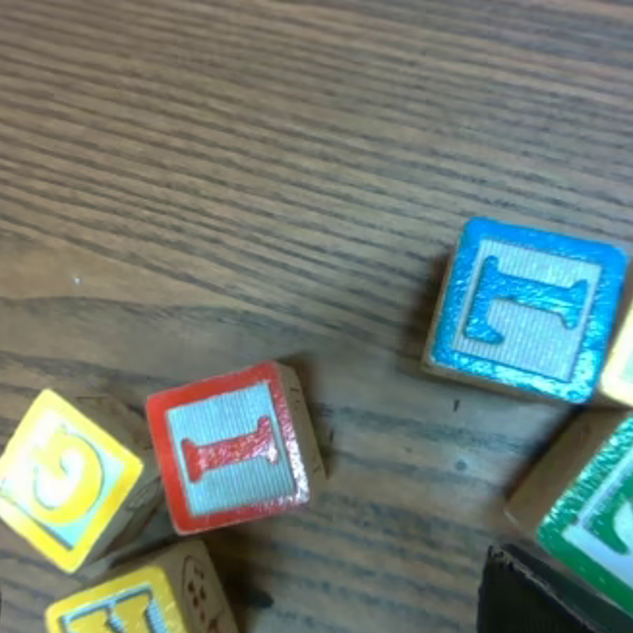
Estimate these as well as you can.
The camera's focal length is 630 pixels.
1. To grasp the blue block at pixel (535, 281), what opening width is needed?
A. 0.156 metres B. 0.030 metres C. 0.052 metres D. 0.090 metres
B
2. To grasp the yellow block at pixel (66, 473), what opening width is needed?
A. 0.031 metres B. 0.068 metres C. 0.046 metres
A
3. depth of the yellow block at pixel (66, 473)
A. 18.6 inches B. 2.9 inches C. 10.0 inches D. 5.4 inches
D
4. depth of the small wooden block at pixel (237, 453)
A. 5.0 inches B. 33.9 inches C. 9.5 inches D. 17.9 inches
A
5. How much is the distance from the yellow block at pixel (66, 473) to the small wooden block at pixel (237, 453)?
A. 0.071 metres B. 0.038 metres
B
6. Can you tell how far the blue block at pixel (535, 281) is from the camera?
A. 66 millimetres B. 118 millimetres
B
